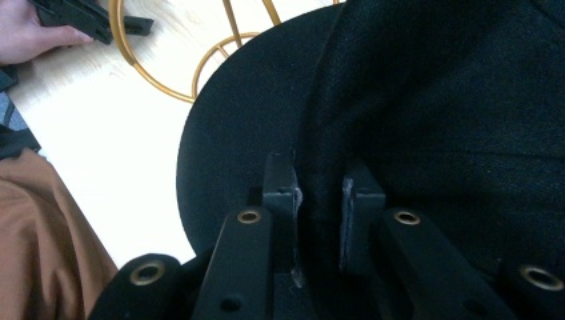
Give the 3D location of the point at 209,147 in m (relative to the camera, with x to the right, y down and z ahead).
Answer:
(-0.040, -0.007, 0.162)

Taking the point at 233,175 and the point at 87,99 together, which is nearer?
the point at 233,175

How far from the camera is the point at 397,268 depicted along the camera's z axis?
0.206 feet

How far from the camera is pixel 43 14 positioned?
326 mm

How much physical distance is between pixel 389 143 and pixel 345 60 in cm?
5.4

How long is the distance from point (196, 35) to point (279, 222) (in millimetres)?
393

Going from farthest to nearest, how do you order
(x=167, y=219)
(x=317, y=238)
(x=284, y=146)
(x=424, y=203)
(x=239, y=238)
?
(x=167, y=219) → (x=284, y=146) → (x=424, y=203) → (x=317, y=238) → (x=239, y=238)

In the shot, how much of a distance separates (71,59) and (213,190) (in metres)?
0.387

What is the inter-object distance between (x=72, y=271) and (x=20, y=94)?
25.3 centimetres

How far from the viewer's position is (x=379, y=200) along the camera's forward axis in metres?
0.078

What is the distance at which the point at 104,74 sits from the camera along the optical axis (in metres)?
0.398

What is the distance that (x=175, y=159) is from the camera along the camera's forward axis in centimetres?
37.7

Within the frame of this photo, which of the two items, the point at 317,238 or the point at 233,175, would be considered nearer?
the point at 317,238

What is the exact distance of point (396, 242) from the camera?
0.065m

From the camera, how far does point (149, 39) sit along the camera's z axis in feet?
1.327

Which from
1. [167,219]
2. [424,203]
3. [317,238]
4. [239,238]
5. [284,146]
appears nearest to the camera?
[239,238]

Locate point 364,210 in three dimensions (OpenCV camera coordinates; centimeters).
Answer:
(2.2, 1.4, 7.9)

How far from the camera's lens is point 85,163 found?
0.380m

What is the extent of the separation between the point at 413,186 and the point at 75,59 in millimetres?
468

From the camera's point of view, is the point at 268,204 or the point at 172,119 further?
the point at 172,119

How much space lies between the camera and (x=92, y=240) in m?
0.392

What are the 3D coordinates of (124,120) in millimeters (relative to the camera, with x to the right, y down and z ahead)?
(-211, -52, 387)

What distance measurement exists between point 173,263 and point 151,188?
1.120 ft
